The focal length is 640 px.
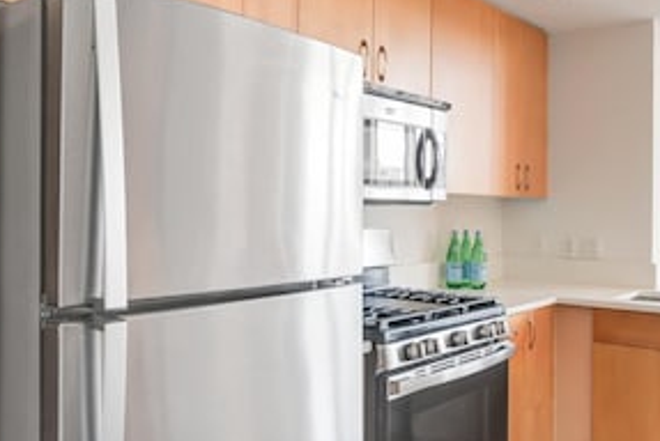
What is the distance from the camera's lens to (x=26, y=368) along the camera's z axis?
1233 millimetres

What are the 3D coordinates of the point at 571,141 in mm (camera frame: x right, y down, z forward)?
(1380, -452, 3462)

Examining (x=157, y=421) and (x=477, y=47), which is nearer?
(x=157, y=421)

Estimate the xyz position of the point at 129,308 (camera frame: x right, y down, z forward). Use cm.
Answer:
(-35, 16, 127)

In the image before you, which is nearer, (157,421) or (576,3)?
(157,421)

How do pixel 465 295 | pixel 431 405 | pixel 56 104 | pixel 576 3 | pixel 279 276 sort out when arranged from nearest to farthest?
pixel 56 104
pixel 279 276
pixel 431 405
pixel 465 295
pixel 576 3

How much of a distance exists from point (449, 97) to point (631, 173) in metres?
1.17

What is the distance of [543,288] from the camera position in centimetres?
328

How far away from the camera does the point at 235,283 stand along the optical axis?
4.64ft

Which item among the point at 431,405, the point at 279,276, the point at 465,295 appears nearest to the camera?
the point at 279,276

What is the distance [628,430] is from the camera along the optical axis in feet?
8.98

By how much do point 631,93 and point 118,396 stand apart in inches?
119

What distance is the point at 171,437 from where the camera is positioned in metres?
1.30

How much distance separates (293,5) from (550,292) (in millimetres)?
1846

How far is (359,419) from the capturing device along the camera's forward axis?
171cm

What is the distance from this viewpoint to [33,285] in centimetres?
123

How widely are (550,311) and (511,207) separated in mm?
888

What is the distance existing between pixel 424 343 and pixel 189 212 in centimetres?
101

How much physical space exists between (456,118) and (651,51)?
1.24m

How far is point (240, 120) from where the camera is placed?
4.64 ft

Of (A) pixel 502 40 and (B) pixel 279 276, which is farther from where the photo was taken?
(A) pixel 502 40

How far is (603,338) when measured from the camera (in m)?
2.84

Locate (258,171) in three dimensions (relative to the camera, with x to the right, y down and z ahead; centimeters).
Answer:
(-14, -11, 145)
